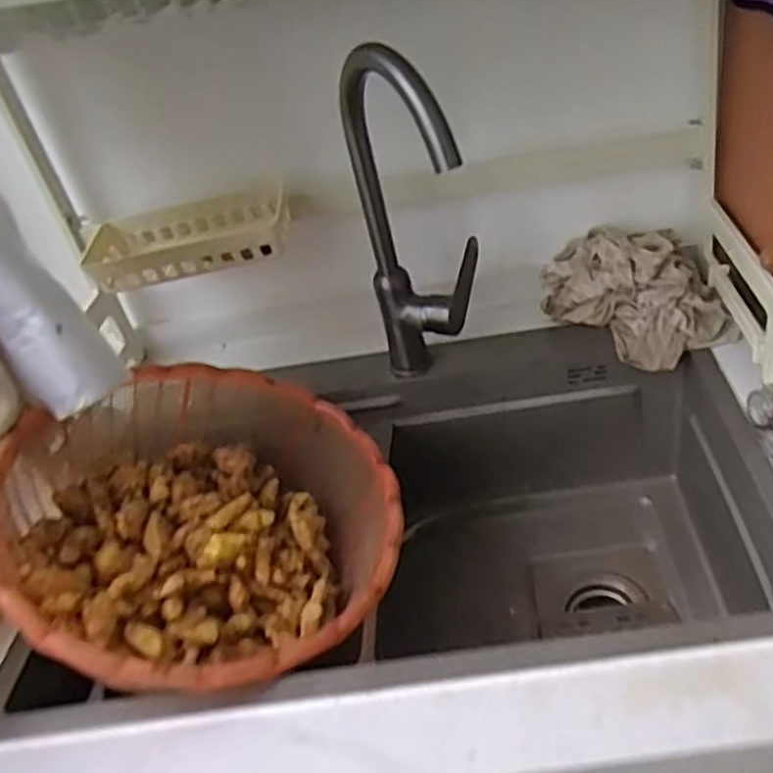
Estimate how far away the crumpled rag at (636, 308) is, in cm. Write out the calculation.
Edges: (541, 306), (725, 308)
Real size ~ 21.3 cm
Size in the image = sqrt((725 - 541)**2 + (308 - 306)**2) = 184 px
Focal length ~ 750 px
Distance = focal length * real size / size in the image = 750 * 21.3 / 184 = 86.8 cm
